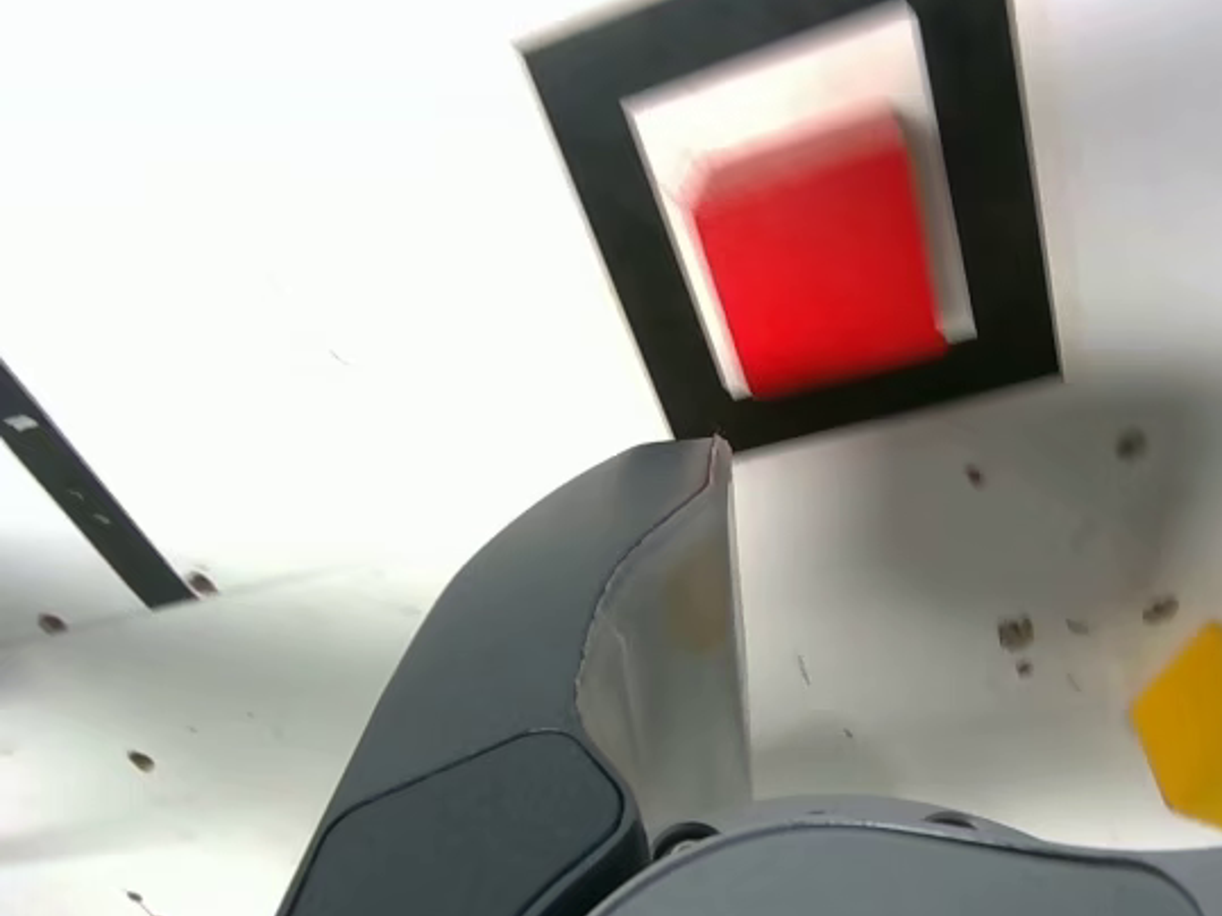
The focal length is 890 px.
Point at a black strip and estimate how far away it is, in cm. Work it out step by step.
Position in the image: (692, 30)
Edges: (598, 247), (1026, 145)
Span in pixels = sqrt((1026 - 598)^2 + (247 - 145)^2) = 440 px
True span ≈ 9.7 cm
Depth = focal length * true span / span in pixels = 890 * 9.7 / 440 = 19.6 cm
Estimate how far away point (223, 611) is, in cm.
28.5
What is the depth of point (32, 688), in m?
0.315
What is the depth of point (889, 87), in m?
0.183
